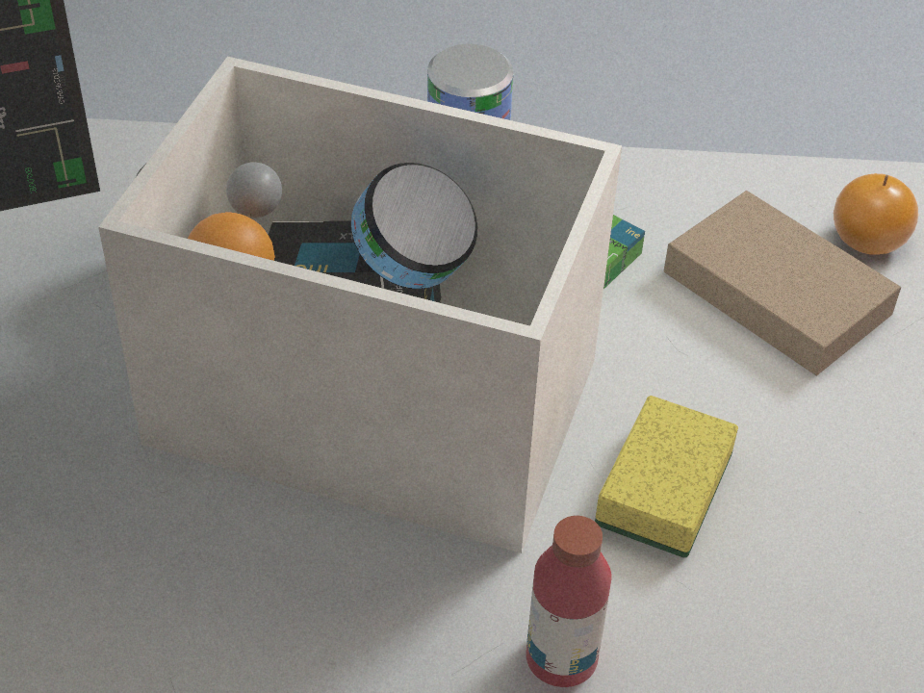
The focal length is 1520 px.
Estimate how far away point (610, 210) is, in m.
1.085
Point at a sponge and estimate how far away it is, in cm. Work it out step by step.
Pixel: (666, 475)
Edges: (619, 454), (714, 495)
Apparent size = √((714 − 619)² + (495 − 454)²) = 103 px
True size ≈ 7.4 cm
Depth = focal length × true size ÷ apparent size = 1520 × 7.4 ÷ 103 = 109.2 cm
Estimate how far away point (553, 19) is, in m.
2.778
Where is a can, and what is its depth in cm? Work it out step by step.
Pixel: (414, 225)
Edges: (371, 182), (456, 268)
Apparent size = √((456 − 371)² + (268 − 182)²) = 121 px
True size ≈ 8.3 cm
Depth = focal length × true size ÷ apparent size = 1520 × 8.3 ÷ 121 = 104.3 cm
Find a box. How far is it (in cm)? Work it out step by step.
Pixel: (782, 281)
Edges: (699, 222), (864, 335)
Apparent size = √((864 − 699)² + (335 − 222)²) = 200 px
True size ≈ 16.7 cm
Depth = focal length × true size ÷ apparent size = 1520 × 16.7 ÷ 200 = 126.9 cm
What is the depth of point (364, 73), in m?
2.650
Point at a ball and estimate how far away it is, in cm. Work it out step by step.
Pixel: (254, 190)
Edges: (226, 190), (281, 190)
Apparent size = 281 − 226 = 55 px
True size ≈ 3.9 cm
Depth = focal length × true size ÷ apparent size = 1520 × 3.9 ÷ 55 = 107.8 cm
